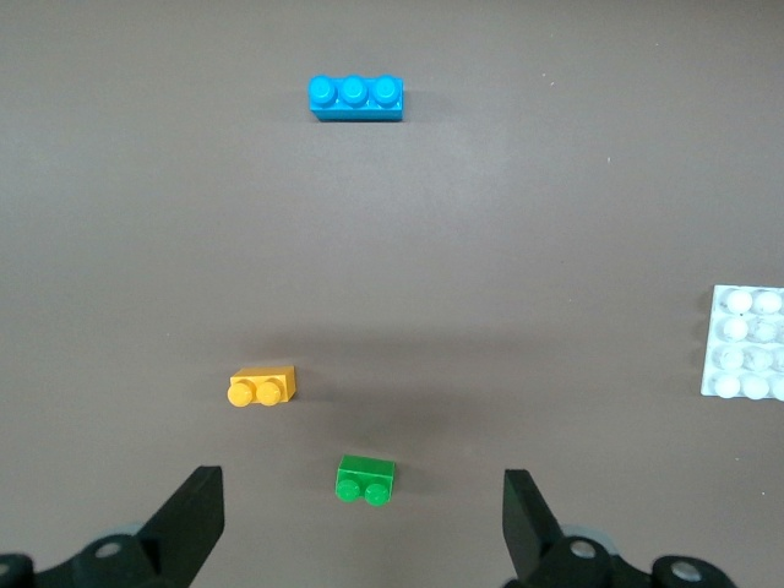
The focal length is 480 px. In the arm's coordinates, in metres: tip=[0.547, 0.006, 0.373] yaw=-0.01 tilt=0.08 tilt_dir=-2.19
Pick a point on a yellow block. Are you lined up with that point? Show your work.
Yellow block: at (262, 387)
Going straight down, the gripper lands at: (402, 302)
Error right in the image ≈ -0.148 m
Error up in the image ≈ -0.080 m
Image right, in the arm's axes = (cos(yaw), sin(yaw)) = (cos(-0.01), sin(-0.01)) = (1.000, -0.010)
Image up, in the arm's axes = (-sin(yaw), cos(yaw)) = (0.010, 1.000)
Move = error right × image right + error up × image up = -0.148 × (1.000, -0.010) + (-0.080) × (0.010, 1.000) = (-0.149, -0.079) m
Goal = tip + move = (0.547, 0.006) + (-0.149, -0.079) = (0.398, -0.073) m
Length of the move = √((-0.149)² + (-0.079)²) = 0.169 m
Lined up (within 0.02 m)? 0.169 ≥ 0.02, so no
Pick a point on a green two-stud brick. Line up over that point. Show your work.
Green two-stud brick: at (368, 478)
Going straight down, the gripper lands at: (402, 302)
Error right in the image ≈ -0.040 m
Error up in the image ≈ -0.190 m
Image right, in the arm's axes = (cos(yaw), sin(yaw)) = (cos(-0.01), sin(-0.01)) = (1.000, -0.010)
Image up, in the arm's axes = (-sin(yaw), cos(yaw)) = (0.010, 1.000)
Move = error right × image right + error up × image up = -0.040 × (1.000, -0.010) + (-0.190) × (0.010, 1.000) = (-0.042, -0.190) m
Goal = tip + move = (0.547, 0.006) + (-0.042, -0.190) = (0.505, -0.184) m
Length of the move = √((-0.042)² + (-0.190)²) = 0.195 m
Lined up before moving (within 0.02 m)? 0.195 ≥ 0.02, so no
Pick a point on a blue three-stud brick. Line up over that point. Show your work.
Blue three-stud brick: at (355, 96)
Going straight down, the gripper lands at: (402, 302)
Error right in the image ≈ -0.041 m
Error up in the image ≈ 0.213 m
Image right, in the arm's axes = (cos(yaw), sin(yaw)) = (cos(-0.01), sin(-0.01)) = (1.000, -0.010)
Image up, in the arm's axes = (-sin(yaw), cos(yaw)) = (0.010, 1.000)
Move = error right × image right + error up × image up = -0.041 × (1.000, -0.010) + 0.213 × (0.010, 1.000) = (-0.039, 0.213) m
Goal = tip + move = (0.547, 0.006) + (-0.039, 0.213) = (0.508, 0.219) m
Length of the move = √((-0.039)² + 0.213²) = 0.217 m
Lined up before moving (within 0.02 m)? 0.217 ≥ 0.02, so no
